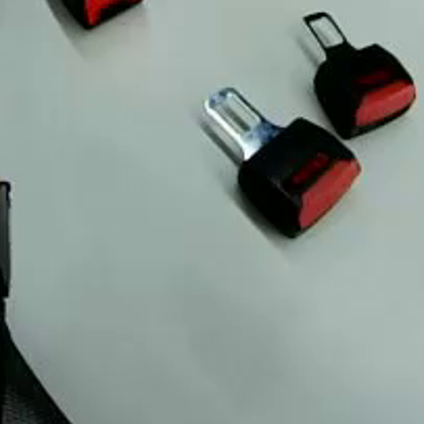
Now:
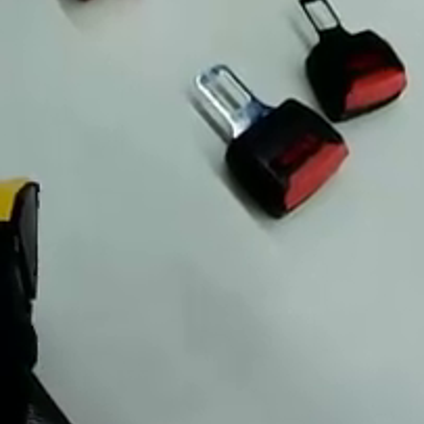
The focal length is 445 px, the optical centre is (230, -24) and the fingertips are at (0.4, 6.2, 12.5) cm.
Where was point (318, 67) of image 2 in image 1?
[326, 85]
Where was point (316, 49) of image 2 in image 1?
[323, 66]
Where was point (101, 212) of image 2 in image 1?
[113, 235]
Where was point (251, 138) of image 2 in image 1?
[262, 159]
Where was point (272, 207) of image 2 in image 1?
[286, 227]
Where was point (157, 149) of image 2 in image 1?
[169, 173]
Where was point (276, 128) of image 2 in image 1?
[287, 148]
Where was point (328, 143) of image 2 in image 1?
[340, 160]
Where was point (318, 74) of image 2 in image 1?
[326, 91]
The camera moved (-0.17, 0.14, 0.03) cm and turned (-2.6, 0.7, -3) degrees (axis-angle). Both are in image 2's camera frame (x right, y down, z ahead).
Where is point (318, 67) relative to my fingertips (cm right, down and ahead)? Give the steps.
In image 1: (326, 85)
Lens distortion: small
Without the rotation = (326, 85) rotated by (2.6, -0.7, 3) degrees = (314, 68)
Disparity in x = 314 - 318 = -4 px, too small to triangulate
Estimated depth: about 26.1 cm
Right of the camera: about 5.3 cm
Down from the camera: about 5.5 cm
From the fingertips = (right, down, depth) - fingertips = (5.3, 5.5, 26.1) - (0.4, 6.2, 12.5) = (4.9, -0.7, 13.6) cm
If I closed now, would that point be between the fingertips? no
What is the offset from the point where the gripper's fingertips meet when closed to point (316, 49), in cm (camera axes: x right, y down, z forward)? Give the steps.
In image 1: (323, 66)
Lens distortion: small
Without the rotation = (323, 66) rotated by (2.6, -0.7, 3) degrees = (312, 50)
Disparity in x = 312 - 316 = -4 px, too small to triangulate
Estimated depth: about 26.8 cm
Right of the camera: about 5.3 cm
Down from the camera: about 4.5 cm
From the fingertips = (right, down, depth) - fingertips = (5.3, 4.5, 26.8) - (0.4, 6.2, 12.5) = (4.9, -1.7, 14.3) cm
If I closed now, would that point be between the fingertips? no
